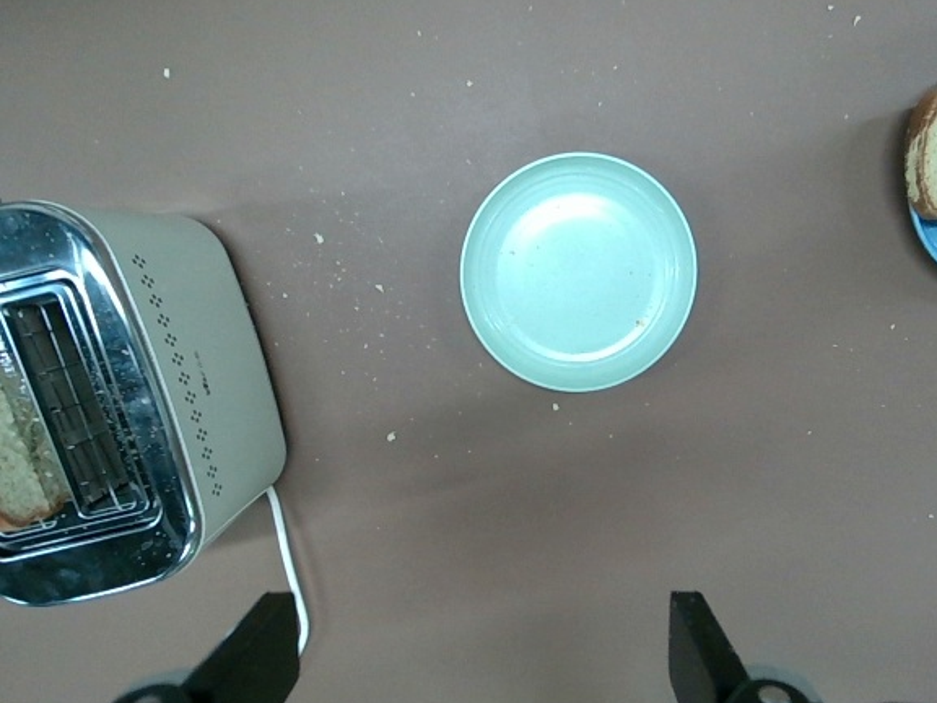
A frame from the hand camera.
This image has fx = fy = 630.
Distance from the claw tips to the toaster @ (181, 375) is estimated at 33.0 cm.
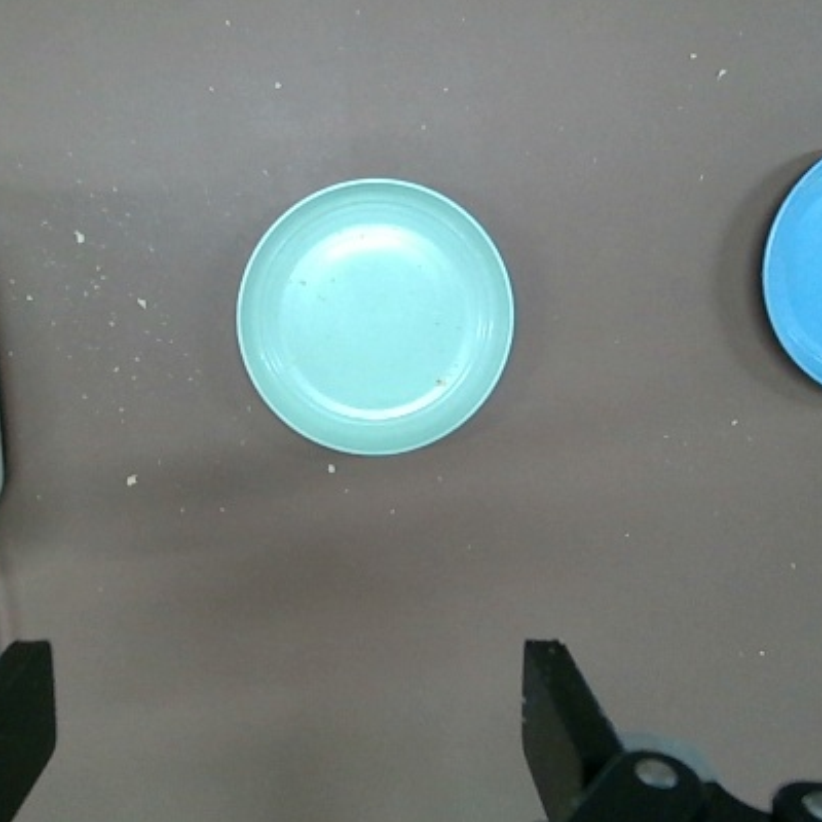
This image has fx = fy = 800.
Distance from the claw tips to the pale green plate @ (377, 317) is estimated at 43.6 cm.
